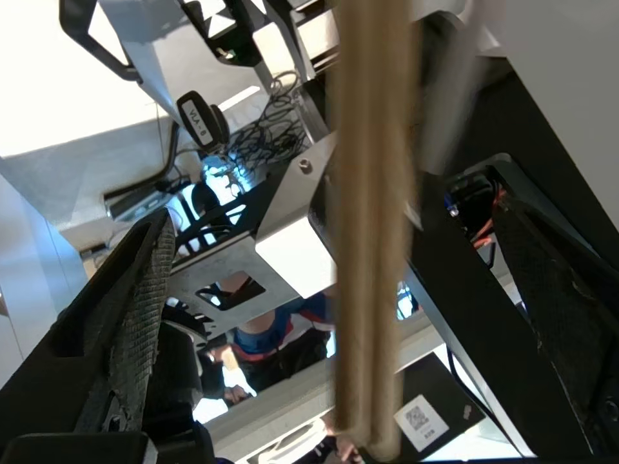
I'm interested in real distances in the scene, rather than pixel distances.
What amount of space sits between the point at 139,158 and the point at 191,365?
0.95 meters

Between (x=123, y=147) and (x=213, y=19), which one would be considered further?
(x=123, y=147)

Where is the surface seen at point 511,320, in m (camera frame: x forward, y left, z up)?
(0.255, -0.122, -0.054)

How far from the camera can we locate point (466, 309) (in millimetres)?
267

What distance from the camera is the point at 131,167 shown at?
47.58 inches

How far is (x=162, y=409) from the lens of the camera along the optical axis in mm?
358

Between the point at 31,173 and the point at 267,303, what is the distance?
0.88m

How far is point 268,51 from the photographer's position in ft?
2.18

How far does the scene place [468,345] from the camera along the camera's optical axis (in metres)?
0.26

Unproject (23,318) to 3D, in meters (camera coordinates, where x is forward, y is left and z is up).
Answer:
(0.639, 0.447, -0.135)

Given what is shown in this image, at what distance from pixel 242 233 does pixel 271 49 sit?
1.429ft

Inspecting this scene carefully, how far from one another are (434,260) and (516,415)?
0.340ft

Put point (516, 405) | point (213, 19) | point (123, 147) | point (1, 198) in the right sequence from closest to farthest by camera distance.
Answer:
point (516, 405) → point (213, 19) → point (1, 198) → point (123, 147)

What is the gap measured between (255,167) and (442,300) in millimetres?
1277

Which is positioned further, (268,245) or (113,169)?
(113,169)

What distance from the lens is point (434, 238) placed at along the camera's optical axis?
0.29m

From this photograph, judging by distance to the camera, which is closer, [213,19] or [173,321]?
[173,321]

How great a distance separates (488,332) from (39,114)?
96.6 centimetres

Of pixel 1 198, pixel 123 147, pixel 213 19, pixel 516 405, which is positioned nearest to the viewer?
pixel 516 405

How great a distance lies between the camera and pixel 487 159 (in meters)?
0.31

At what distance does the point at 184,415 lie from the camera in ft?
1.18

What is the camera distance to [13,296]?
0.64 m

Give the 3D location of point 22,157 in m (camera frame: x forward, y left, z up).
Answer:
(0.956, 0.667, 0.173)
